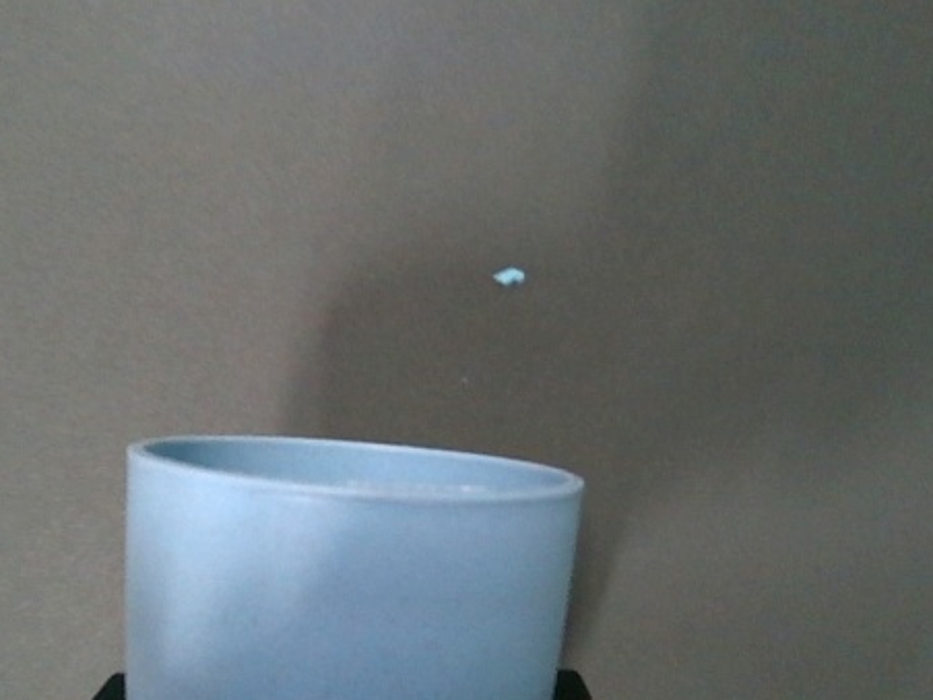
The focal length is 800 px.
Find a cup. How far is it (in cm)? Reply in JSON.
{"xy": [349, 603], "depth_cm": 10.1}
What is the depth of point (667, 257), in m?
0.201
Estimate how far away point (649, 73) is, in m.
0.193
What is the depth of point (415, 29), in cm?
19.1
